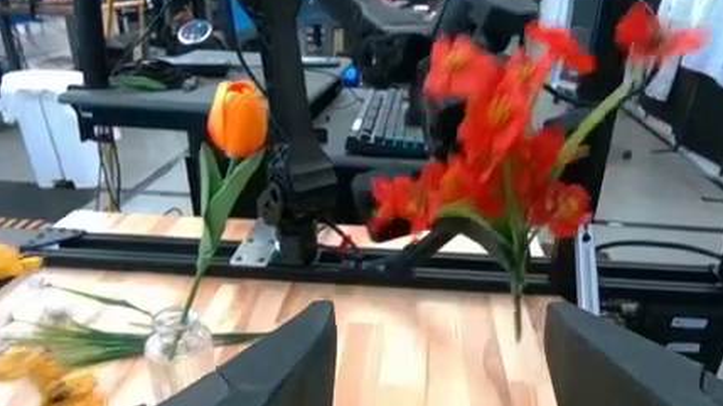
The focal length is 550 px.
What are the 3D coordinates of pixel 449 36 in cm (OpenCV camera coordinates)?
(6.7, -12.6, 41.5)

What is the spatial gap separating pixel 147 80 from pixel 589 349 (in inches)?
45.61

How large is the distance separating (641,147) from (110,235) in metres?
4.156

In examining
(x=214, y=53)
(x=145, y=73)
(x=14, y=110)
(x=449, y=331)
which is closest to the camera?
(x=449, y=331)

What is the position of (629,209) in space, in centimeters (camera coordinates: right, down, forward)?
(153.2, 3.8, 302.5)

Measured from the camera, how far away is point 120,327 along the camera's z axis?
2.078 ft

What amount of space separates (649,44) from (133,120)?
3.325 feet

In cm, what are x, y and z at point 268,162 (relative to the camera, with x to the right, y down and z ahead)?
(-11.3, -4.9, 68.8)

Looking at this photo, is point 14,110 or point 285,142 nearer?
point 285,142

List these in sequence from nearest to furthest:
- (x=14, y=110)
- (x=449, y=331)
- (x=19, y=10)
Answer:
(x=449, y=331) < (x=14, y=110) < (x=19, y=10)

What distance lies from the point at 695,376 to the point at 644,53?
0.573 ft

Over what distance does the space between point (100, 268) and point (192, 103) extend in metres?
0.388

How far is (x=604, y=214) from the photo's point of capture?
2969 mm

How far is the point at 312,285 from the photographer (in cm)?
72.3

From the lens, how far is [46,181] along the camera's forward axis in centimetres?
318.6

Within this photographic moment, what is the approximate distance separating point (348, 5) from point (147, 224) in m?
0.518

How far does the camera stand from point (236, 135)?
1.100ft

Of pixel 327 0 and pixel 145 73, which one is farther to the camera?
pixel 145 73

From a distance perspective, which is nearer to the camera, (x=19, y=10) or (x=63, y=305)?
(x=63, y=305)

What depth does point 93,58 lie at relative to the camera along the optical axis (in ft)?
3.574

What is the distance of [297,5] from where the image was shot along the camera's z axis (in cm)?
63.3

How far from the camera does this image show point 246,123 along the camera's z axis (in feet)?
1.096

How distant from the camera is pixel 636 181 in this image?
3.446 metres
